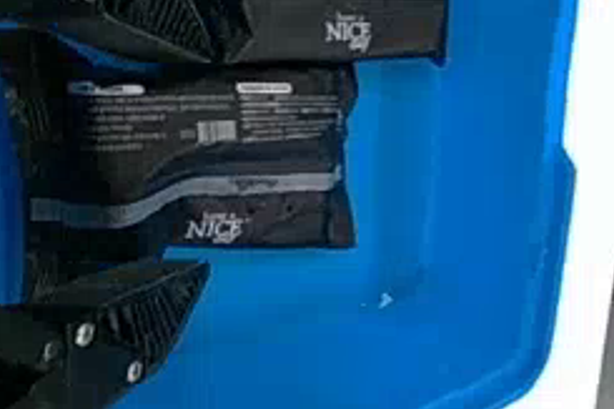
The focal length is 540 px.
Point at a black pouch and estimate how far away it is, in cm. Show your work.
Location: (179, 156)
Endpoints: (21, 153), (342, 153)
Size in pixels = 342 - 21 = 321 px
Physical size ≈ 11.2 cm
Depth = focal length * physical size / size in pixels = 540 * 11.2 / 321 = 18.8 cm
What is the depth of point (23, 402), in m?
0.108
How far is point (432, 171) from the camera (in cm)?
29.3
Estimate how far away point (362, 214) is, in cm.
28.3
